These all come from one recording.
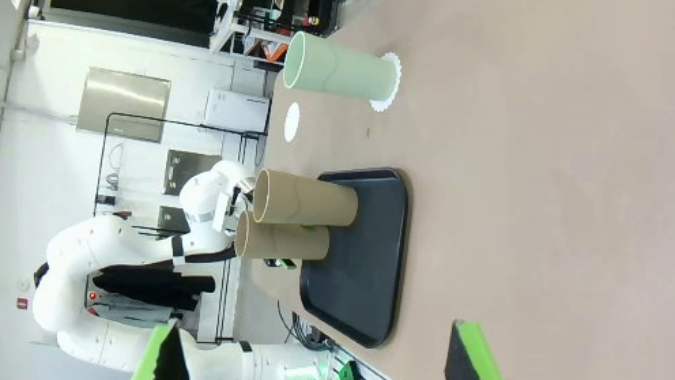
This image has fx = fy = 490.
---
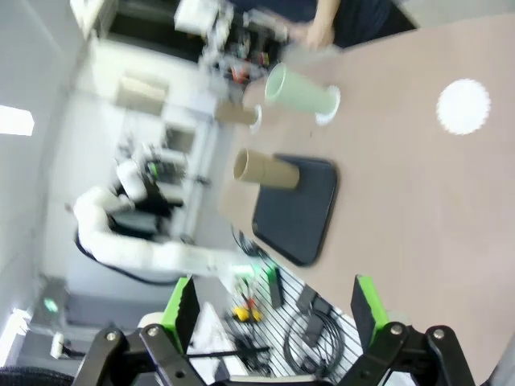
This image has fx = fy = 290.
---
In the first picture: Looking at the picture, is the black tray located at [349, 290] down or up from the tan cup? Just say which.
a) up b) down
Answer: b) down
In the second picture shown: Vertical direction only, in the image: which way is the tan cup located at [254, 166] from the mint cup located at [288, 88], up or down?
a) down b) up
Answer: a) down
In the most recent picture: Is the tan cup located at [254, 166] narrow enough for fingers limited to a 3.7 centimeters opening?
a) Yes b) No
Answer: b) No
